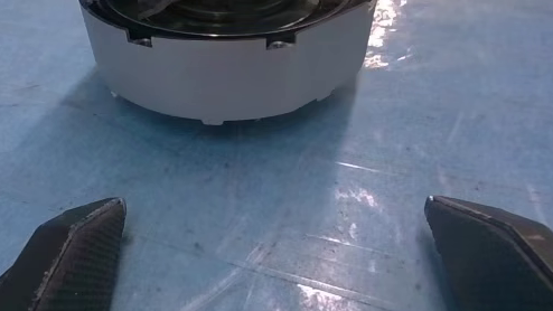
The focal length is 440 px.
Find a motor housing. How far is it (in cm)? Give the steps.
Pixel: (225, 69)
Opposite edges: (82, 12), (373, 12)
Apparent size = 373 - 82 = 291 px
Real size: about 7.8 cm
Distance = focal length * real size / apparent size = 440 * 7.8 / 291 = 11.8 cm
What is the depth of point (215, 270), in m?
0.103
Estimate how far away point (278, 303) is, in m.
0.097
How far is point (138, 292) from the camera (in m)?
0.099
